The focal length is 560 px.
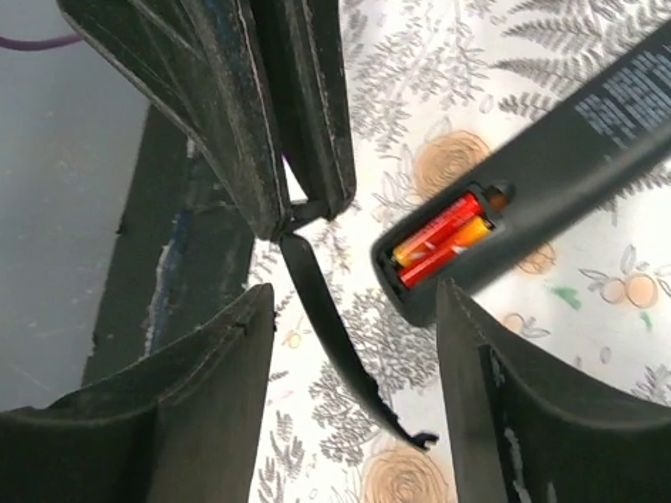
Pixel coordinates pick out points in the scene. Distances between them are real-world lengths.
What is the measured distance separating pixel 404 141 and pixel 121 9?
174 millimetres

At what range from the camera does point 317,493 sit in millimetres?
262

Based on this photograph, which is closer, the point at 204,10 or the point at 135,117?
the point at 204,10

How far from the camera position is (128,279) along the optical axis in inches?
14.53

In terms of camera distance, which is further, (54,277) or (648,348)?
(54,277)

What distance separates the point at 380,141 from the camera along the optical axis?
29.0 centimetres

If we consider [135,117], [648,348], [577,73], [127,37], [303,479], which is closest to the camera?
[127,37]

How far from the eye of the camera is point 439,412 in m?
0.240

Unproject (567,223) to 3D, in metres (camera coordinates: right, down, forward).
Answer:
(0.094, -0.011, 0.222)

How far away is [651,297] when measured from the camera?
0.207 metres

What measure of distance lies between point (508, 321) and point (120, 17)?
7.16 inches

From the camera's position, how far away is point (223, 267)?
0.329 metres

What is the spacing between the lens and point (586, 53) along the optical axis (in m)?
0.242

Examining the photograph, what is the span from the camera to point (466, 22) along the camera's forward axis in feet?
0.914

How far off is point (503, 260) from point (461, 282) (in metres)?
0.020

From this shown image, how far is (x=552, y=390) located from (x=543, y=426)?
19 millimetres

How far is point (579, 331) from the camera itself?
8.58 inches

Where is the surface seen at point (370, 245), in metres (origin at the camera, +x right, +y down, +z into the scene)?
(0.018, -0.003, 0.278)

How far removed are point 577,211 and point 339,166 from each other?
0.141 metres

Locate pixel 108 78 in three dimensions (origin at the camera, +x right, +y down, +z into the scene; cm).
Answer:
(-17.9, -13.7, 44.2)

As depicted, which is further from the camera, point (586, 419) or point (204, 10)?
point (204, 10)

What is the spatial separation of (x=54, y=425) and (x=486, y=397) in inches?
2.53

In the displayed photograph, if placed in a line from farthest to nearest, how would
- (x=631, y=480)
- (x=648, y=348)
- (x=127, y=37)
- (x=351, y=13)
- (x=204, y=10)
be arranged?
(x=351, y=13), (x=648, y=348), (x=127, y=37), (x=204, y=10), (x=631, y=480)
